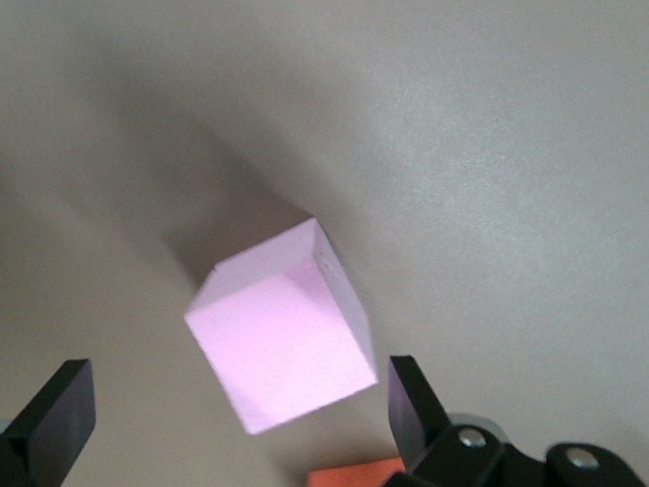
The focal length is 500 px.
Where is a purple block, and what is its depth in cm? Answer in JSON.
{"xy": [276, 317], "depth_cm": 20.4}
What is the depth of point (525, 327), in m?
0.252
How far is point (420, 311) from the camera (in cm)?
25.6
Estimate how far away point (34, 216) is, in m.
0.269
